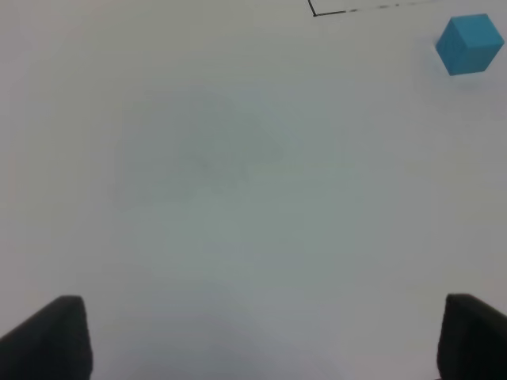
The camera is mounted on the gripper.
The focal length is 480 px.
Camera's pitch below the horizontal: 61 degrees
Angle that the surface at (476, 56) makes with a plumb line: 1 degree
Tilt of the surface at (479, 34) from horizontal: 8 degrees
